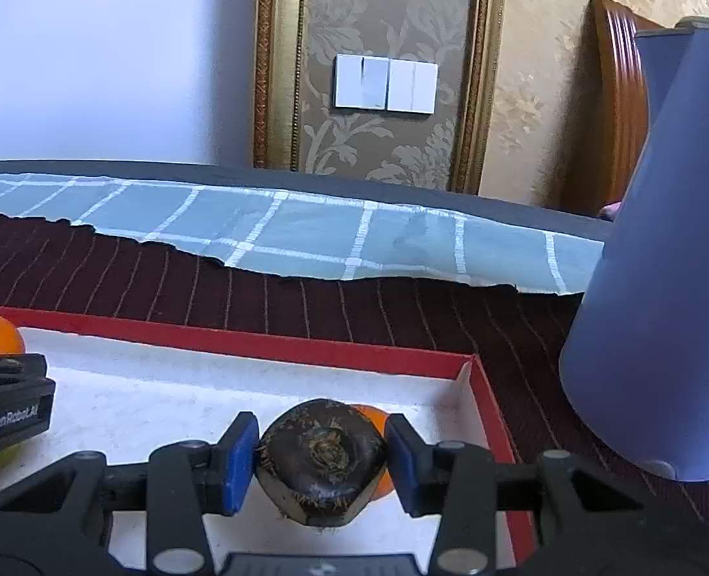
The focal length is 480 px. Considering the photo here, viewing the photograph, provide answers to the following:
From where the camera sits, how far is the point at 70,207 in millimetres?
440

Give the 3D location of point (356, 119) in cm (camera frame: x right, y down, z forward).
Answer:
(0.6, -28.3, 78.1)

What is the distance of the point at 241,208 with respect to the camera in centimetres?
46.0

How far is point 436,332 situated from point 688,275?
162 millimetres

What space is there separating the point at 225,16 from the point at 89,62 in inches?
10.51

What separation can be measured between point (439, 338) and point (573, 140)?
0.818 meters

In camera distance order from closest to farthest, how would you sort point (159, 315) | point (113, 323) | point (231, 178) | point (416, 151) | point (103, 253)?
point (113, 323)
point (159, 315)
point (103, 253)
point (231, 178)
point (416, 151)

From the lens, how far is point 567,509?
0.223 ft

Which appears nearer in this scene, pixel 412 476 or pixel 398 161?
pixel 412 476

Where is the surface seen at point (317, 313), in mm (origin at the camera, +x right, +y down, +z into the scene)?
(-24, 16, 313)

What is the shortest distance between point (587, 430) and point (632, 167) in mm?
774

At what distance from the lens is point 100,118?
778 mm

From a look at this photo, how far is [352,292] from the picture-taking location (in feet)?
1.097

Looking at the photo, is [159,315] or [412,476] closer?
[412,476]

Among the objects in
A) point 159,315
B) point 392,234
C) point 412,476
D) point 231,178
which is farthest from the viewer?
point 231,178

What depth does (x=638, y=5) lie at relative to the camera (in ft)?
2.576

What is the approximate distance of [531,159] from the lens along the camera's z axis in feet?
3.034

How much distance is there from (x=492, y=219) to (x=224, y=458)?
0.444m

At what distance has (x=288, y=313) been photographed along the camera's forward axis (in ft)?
1.018

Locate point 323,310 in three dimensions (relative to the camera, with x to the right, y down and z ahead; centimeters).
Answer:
(-2.1, 1.4, 31.8)

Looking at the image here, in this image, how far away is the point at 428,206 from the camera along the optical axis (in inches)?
19.60

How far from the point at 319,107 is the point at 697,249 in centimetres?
67.5

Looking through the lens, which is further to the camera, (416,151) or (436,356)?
(416,151)
